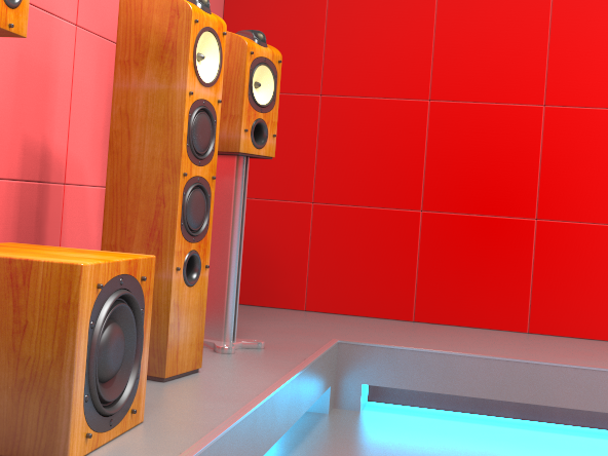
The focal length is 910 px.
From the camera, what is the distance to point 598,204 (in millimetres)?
3952

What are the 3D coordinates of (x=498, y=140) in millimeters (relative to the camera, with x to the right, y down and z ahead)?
(861, -389, 4036)

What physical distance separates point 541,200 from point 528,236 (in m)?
0.17

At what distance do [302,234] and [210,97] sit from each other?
70.4 inches

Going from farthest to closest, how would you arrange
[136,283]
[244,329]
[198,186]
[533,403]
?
[244,329], [533,403], [198,186], [136,283]

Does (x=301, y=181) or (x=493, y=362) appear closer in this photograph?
(x=493, y=362)

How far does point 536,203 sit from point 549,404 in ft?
3.52

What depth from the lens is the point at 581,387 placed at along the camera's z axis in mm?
3207

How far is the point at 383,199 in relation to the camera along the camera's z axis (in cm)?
414

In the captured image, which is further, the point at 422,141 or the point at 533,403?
the point at 422,141

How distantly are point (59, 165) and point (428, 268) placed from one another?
1894mm

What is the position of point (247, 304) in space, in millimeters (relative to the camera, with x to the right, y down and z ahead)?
(-268, 358, 4278)

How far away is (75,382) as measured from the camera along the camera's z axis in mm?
1620

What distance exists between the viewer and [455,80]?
4.07 meters

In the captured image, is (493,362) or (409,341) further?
(409,341)

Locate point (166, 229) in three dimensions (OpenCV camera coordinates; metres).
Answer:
(-0.36, 0.00, 2.39)

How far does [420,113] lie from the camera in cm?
410

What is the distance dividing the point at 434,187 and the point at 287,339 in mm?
1172

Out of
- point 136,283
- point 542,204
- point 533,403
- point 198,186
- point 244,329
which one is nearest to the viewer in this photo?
point 136,283

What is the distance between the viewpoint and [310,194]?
4208 mm

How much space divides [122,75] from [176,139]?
0.80 feet

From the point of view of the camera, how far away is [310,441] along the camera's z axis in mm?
2896

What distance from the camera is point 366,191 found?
13.6 ft
